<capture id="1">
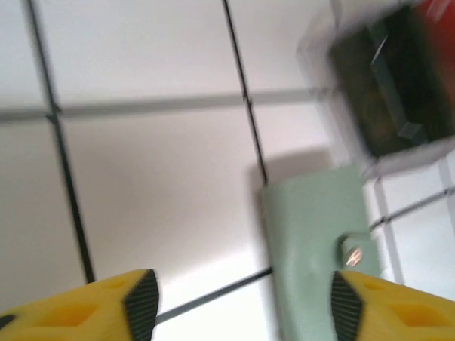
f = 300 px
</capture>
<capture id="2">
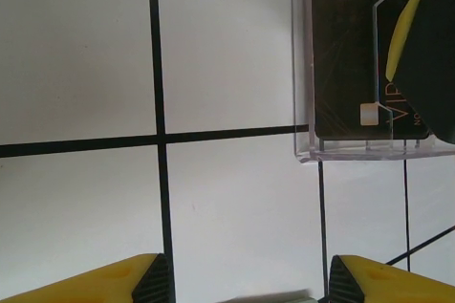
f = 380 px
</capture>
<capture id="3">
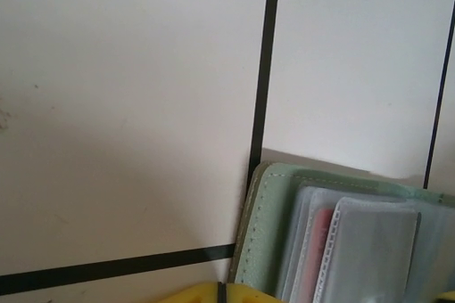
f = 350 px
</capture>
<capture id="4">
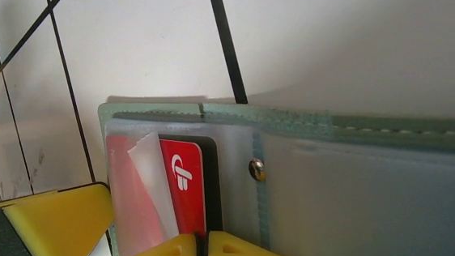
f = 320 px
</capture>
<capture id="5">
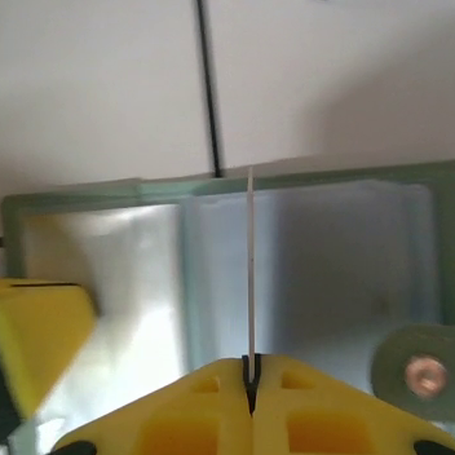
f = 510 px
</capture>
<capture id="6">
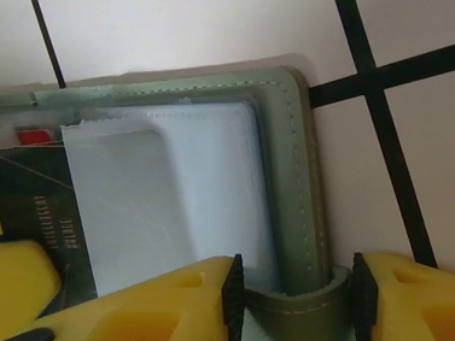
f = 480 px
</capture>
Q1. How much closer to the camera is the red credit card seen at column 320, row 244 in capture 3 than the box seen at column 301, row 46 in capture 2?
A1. 10.8 centimeters.

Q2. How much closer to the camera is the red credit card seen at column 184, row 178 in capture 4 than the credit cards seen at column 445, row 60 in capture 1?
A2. 9.2 centimeters.

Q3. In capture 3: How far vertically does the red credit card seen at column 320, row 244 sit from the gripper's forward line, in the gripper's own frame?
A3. Up: 1.0 centimeters.

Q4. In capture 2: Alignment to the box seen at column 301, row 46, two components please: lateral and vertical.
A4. Right: 2.9 centimeters; up: 2.3 centimeters.

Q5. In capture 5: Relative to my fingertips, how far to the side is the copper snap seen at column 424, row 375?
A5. Right: 4.5 centimeters.

